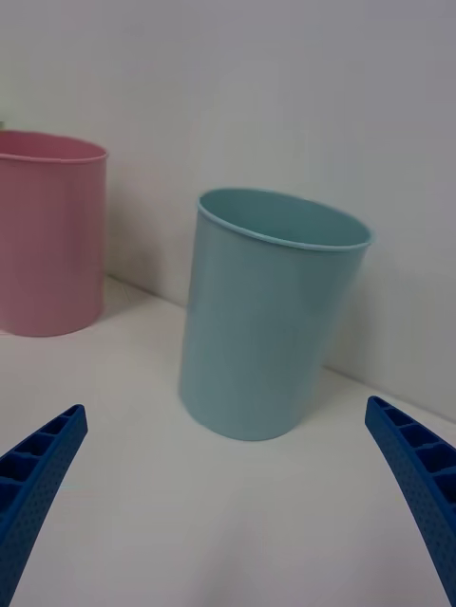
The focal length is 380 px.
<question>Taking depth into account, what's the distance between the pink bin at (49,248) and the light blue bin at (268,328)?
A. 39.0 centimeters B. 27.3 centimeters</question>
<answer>B</answer>
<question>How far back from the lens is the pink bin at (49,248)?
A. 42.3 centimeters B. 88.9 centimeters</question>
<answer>A</answer>
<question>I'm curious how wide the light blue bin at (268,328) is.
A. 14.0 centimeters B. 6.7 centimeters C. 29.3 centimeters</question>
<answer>A</answer>
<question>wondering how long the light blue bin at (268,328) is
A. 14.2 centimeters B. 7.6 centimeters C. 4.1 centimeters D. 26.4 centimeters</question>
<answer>D</answer>
